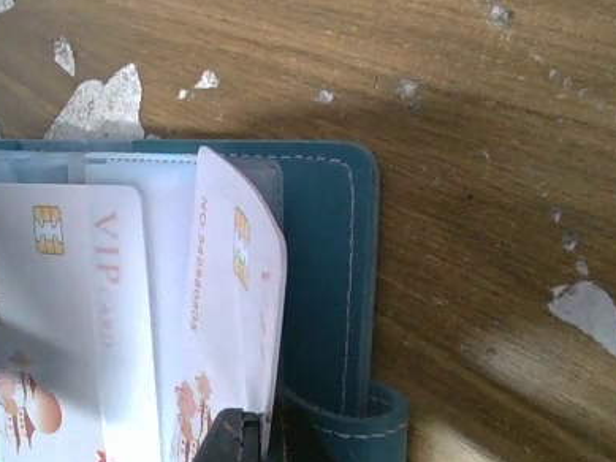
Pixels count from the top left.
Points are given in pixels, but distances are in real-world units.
### How far is the spot at pixel (314, 13) to the spot at pixel (585, 79)? Reply in plain English.
Roughly 0.045 m.

### How far is it from the spot at pixel (146, 37) over to the spot at pixel (349, 149)? Reply in plain English.
approx 0.056 m

### Which object lies further away from the lens, the spot at pixel (143, 189) or the spot at pixel (453, 408)? Reply in plain English.
The spot at pixel (143, 189) is farther.

